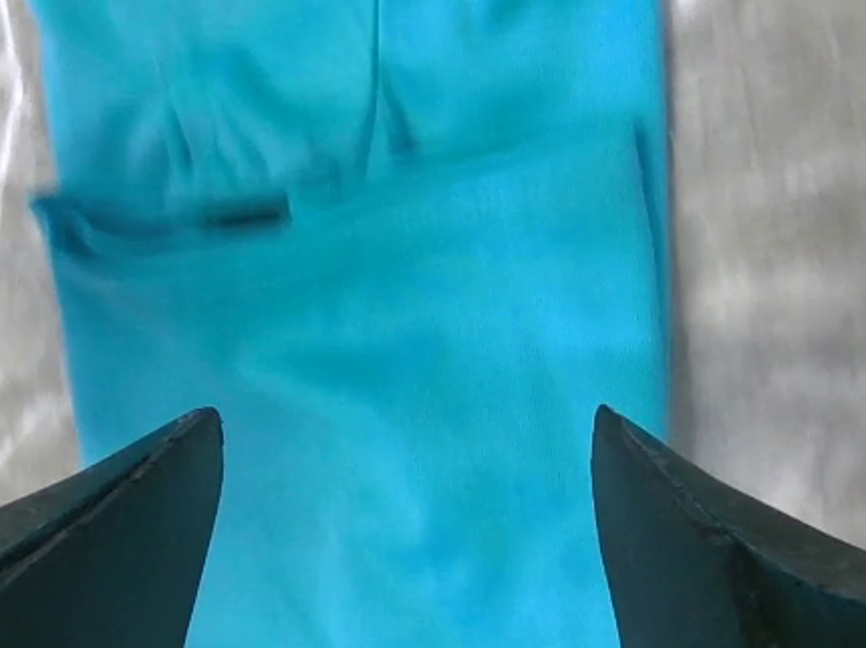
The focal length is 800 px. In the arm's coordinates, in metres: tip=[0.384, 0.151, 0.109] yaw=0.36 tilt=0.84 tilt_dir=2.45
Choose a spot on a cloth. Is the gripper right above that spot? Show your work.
Cloth: pixel (355, 216)
Spot straight below the gripper: (554, 354)
Offset right in the picture ≈ -0.056 m
Offset up in the picture ≈ 0.037 m
Picture right, in the arm's axes = (cos(yaw), sin(yaw)) = (cos(0.36), sin(0.36)) = (0.936, 0.352)
Picture up, in the arm's axes = (-sin(yaw), cos(yaw)) = (-0.352, 0.936)
Move = offset right × picture right + offset up × picture up = -0.056 × (0.936, 0.352) + 0.037 × (-0.352, 0.936) = (-0.065, 0.015) m
New position = tip + move = (0.384, 0.151) + (-0.065, 0.015) = (0.319, 0.166) m
Distance to move = √((-0.065)² + 0.015²) = 0.067 m
Lined up (within 0.02 m)? 0.067 ≥ 0.02, so no
